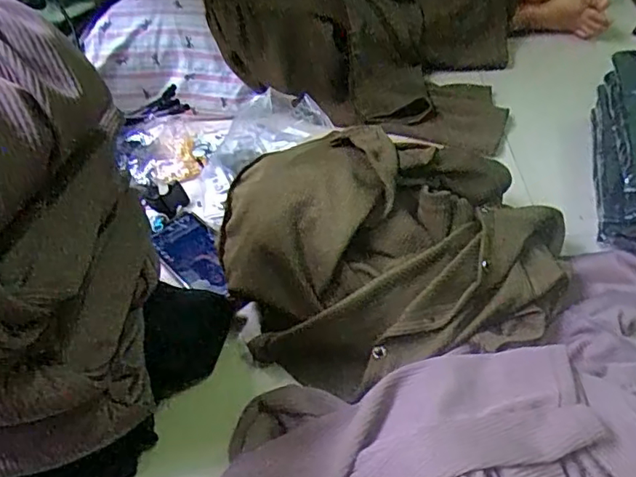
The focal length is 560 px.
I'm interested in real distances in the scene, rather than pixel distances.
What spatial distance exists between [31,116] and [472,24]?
73.2 centimetres

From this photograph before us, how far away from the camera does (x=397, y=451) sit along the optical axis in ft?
1.379

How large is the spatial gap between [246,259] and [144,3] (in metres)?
0.371

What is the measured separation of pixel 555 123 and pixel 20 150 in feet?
2.571

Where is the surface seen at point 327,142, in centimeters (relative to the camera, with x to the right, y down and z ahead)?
(1.0, -9.9, 57.8)

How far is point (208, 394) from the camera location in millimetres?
550

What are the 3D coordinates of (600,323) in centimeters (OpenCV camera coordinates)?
(26.9, 8.1, 53.1)

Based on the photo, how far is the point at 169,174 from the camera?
29.22 inches

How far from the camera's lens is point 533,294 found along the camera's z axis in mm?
521

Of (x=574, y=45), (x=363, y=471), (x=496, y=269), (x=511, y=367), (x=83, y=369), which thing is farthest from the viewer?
(x=574, y=45)

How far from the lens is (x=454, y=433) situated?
415 millimetres

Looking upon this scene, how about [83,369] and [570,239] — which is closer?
[83,369]

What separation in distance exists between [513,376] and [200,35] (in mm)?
602

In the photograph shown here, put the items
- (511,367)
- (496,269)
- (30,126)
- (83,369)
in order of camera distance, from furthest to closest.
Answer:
(496,269), (511,367), (83,369), (30,126)

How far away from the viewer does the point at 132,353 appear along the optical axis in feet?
1.422

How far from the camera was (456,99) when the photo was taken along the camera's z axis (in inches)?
31.67

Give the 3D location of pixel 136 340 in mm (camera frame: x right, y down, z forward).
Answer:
(-143, 81, 440)

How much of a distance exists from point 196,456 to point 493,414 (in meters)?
0.270

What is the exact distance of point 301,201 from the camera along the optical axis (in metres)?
0.541

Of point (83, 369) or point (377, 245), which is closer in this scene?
point (83, 369)

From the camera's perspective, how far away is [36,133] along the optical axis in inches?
13.16

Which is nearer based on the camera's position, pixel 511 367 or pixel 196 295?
pixel 511 367

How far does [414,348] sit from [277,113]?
15.58 inches
